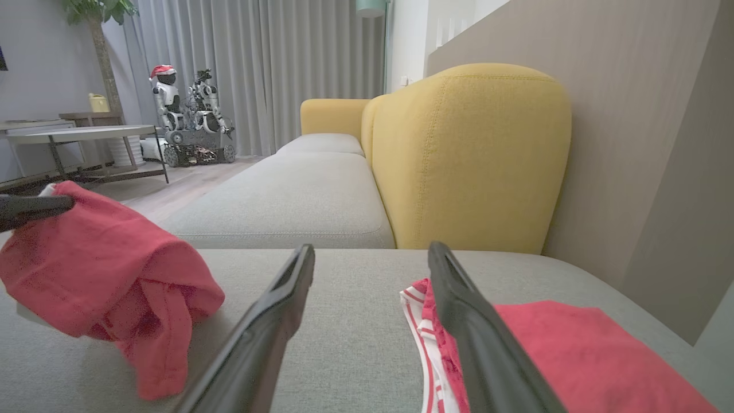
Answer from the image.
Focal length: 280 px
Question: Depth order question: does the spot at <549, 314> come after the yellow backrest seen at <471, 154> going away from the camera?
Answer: nope

